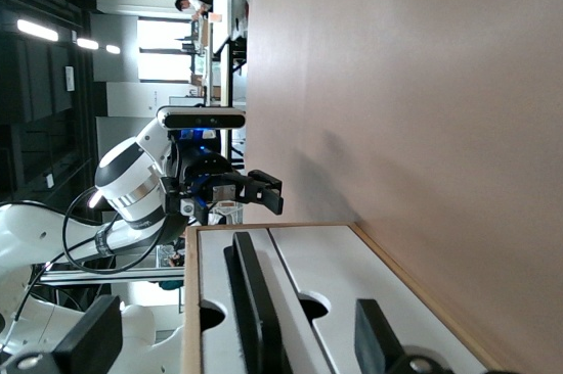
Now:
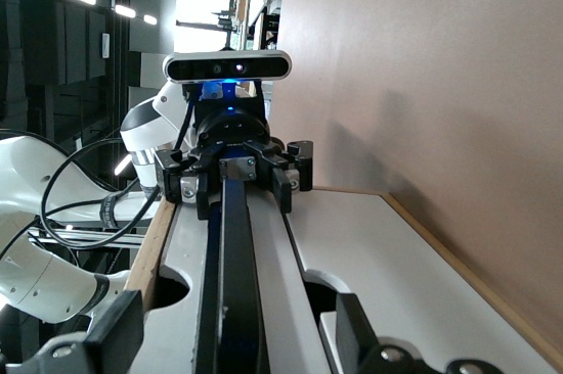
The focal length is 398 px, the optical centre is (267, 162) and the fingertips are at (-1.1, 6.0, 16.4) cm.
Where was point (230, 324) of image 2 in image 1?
[266, 329]
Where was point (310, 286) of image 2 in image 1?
[303, 301]
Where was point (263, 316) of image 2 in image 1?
[276, 324]
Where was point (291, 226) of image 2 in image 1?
[284, 258]
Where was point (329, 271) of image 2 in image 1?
[314, 290]
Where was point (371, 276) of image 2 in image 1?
[343, 291]
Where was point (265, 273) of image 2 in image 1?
[272, 296]
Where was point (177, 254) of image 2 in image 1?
[210, 291]
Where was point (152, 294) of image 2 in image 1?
[201, 320]
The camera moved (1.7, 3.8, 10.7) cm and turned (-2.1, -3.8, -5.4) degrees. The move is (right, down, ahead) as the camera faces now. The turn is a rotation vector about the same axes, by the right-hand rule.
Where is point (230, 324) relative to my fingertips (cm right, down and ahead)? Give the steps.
Same point in image 1: (266, 329)
Lens distortion: small
With the camera's turn undone = (266, 329) rotated by (2.1, 3.8, 5.4) degrees = (277, 313)
Parallax in x = 277 - 230 = 47 px
Pixels from centre = 277 - 267 = 10 px
Depth = (focal length * move right - pixels from centre * move ahead) / parallax = (398 * 1.7 - 10 * 10.7) / 47 = (676.6 - 107) / 47 = 569.6 / 47 = 12.1 cm
Right of the camera = (x - centre x) * depth / focal length = (230 - 267) * 12.1 / 398 = -1.1 cm
Down from the camera = (y - centre y) * depth / focal length = (324 - 162) * 12.1 / 398 = 4.9 cm
Offset = (right, down, depth) - fingertips = (-1.1, 4.9, 12.1) - (-1.1, 6.0, 16.4) = (0.0, -1.1, -4.3) cm
Between the fingers? maybe
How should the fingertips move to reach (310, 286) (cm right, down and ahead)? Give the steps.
Same point in image 1: (303, 301)
Lens distortion: small
With the camera's turn undone = (303, 301) rotated by (2.1, 3.8, 5.4) degrees = (317, 290)
Parallax in x = 317 - 310 = 7 px, too small to triangulate
Depth ≈ 22.2 cm
Right of the camera = (x - centre x) * depth / focal length = (310 - 267) * 22.2 / 398 = 2.4 cm
Down from the camera = (y - centre y) * depth / focal length = (286 - 162) * 22.2 / 398 = 6.9 cm
Offset = (right, down, depth) - fingertips = (2.4, 6.9, 22.2) - (-1.1, 6.0, 16.4) = (3.5, 0.9, 5.8) cm
Between the fingers? no
